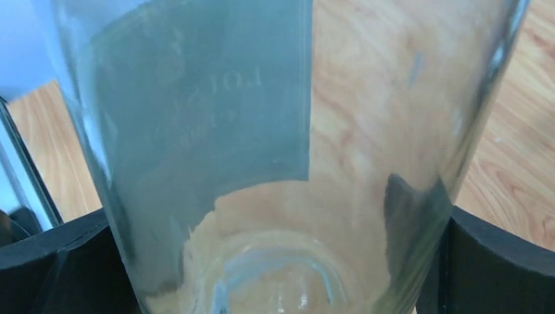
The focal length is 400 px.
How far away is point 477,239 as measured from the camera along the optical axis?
0.085 metres

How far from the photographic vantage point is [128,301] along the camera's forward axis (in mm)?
114

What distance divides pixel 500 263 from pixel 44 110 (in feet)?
1.799

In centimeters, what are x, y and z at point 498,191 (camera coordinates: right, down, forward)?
(22.3, 3.5, 38.9)

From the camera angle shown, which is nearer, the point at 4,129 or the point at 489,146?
the point at 489,146

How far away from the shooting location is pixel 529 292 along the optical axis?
0.203 ft

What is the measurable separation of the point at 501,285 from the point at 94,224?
0.091 m

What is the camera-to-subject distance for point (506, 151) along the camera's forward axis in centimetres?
40.9

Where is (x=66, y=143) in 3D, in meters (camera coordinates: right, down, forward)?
(-0.245, -0.017, 0.476)

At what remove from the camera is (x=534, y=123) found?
421 millimetres

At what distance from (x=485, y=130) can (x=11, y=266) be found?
45.0 cm

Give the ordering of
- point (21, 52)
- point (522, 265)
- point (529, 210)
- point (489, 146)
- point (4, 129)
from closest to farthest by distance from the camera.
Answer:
point (522, 265)
point (529, 210)
point (489, 146)
point (4, 129)
point (21, 52)

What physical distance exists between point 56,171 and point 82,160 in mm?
30

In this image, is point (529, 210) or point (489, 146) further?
point (489, 146)

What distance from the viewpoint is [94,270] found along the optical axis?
0.313 feet

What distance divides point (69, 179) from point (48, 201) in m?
0.030

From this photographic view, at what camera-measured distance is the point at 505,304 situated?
6.9 cm

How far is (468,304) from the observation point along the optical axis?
0.085 meters

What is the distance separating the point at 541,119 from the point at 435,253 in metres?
0.411

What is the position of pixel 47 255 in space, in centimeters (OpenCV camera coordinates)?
(-4.5, 1.9, 8.1)

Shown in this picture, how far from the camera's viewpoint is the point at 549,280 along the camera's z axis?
0.056 meters

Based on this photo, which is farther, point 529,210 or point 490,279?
point 529,210

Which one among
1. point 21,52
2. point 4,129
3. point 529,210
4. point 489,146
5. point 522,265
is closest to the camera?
point 522,265
